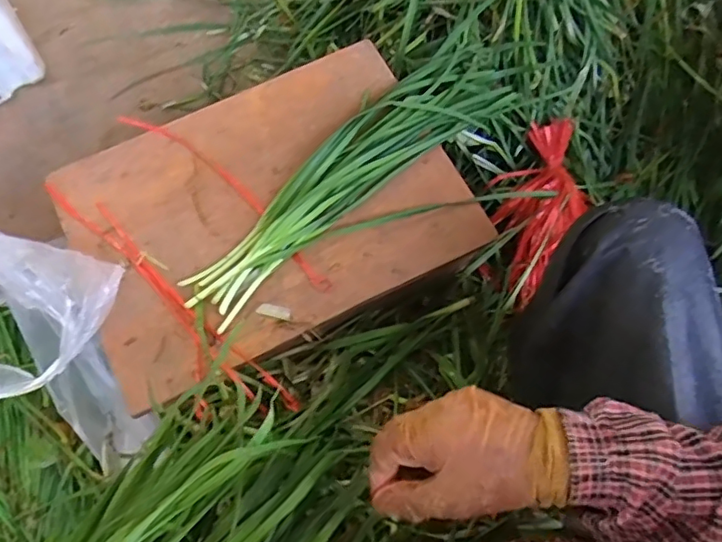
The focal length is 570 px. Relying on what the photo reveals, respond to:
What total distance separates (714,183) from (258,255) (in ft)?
2.434

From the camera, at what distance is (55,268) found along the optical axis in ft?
1.938

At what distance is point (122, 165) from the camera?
70.2cm

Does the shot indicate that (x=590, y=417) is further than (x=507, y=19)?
No

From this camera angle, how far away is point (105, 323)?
0.635 meters

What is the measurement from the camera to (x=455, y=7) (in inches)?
31.97

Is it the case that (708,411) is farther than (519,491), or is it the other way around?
(708,411)

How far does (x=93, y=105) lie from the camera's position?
1070mm

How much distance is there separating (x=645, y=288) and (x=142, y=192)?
1.819 feet

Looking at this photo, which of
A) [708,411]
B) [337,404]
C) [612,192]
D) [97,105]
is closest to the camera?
[708,411]

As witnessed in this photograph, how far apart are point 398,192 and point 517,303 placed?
25.4 centimetres

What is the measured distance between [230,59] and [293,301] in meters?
0.631

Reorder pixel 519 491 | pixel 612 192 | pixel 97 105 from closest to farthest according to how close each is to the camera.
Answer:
pixel 519 491, pixel 612 192, pixel 97 105

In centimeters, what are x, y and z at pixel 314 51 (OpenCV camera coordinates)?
(-8.6, -40.6, 106.2)

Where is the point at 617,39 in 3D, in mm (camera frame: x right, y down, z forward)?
(344, -311, 770)

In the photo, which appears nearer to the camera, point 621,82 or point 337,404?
point 337,404

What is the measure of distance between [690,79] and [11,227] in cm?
111.5

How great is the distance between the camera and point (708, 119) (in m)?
0.912

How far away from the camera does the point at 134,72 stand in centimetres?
108.7

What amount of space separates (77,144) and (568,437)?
39.52 inches

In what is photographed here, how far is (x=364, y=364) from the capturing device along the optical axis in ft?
2.316

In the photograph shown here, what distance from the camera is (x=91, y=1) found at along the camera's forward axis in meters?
1.110

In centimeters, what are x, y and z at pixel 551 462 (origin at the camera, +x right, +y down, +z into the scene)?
(12.2, 12.2, 36.7)
